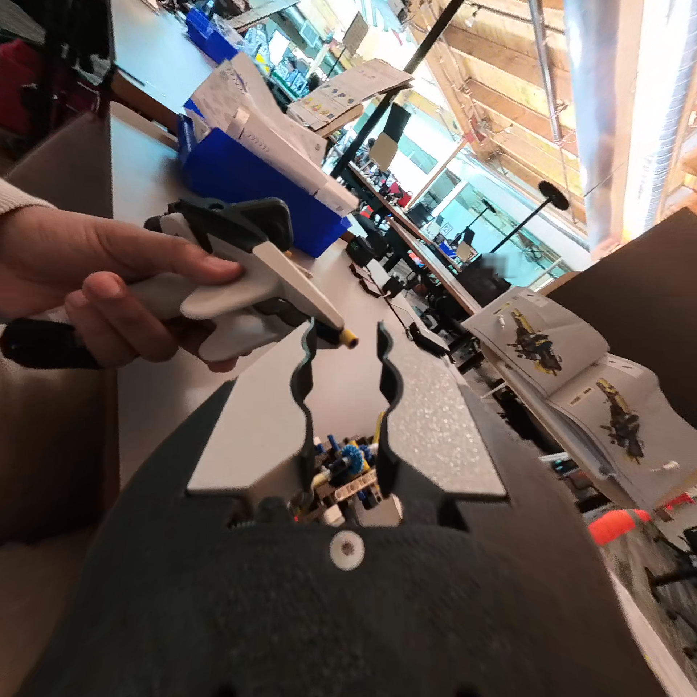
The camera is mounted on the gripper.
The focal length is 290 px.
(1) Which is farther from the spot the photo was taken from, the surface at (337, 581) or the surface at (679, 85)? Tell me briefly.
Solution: The farther one is the surface at (679, 85).
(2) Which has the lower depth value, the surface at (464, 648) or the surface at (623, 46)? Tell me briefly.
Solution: The surface at (464, 648), I think.
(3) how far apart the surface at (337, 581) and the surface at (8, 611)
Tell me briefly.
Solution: About 18.4 cm apart.
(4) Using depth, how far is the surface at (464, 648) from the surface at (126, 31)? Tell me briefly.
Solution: That's roughly 115.7 cm.
